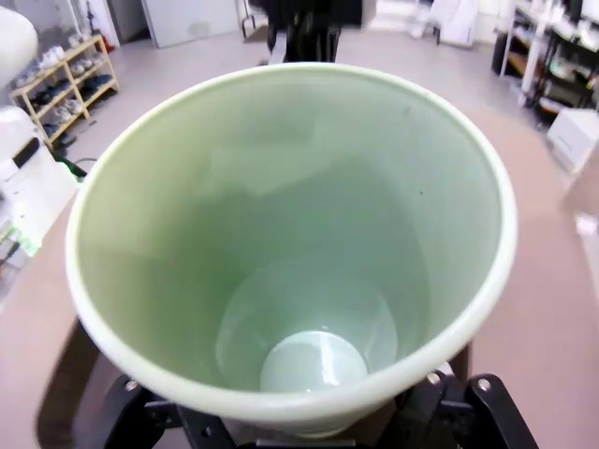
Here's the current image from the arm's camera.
[request] Give me the direct distance from the surface at x=437, y=93 to the surface at x=199, y=17. A rough figure will do. Don't use digits.
[reply] Two hundred seventy centimetres
[request] Could you check if the surface at x=135, y=181 is closer to the camera than 20 centimetres? Write 1 for yes and 0 for no.
[reply] 1
[request] Estimate the distance from the camera to the surface at x=64, y=60. A rough figure will do. Don't use digits.
[reply] One hundred ninety-five centimetres
[request] which one closer to camera, the surface at x=159, y=152 or the surface at x=437, y=93?
[reply] The surface at x=159, y=152
[request] Tell me if the surface at x=62, y=76 is farther away than the surface at x=199, y=17. Write 1 for yes and 0 for no.
[reply] 0
[request] How far is the surface at x=88, y=131 from me, looking through this camera? A rough figure will do. Don't use digits.
[reply] Two hundred nineteen centimetres
[request] distance between the surface at x=88, y=131 and the surface at x=159, y=152? A rough figure will do. Don't use digits.
[reply] Two hundred seventy-six centimetres
[request] How far do you reckon the surface at x=62, y=76 is from the surface at x=64, y=60? A rough figure will do. Don't use digits.
[reply] Seventeen centimetres
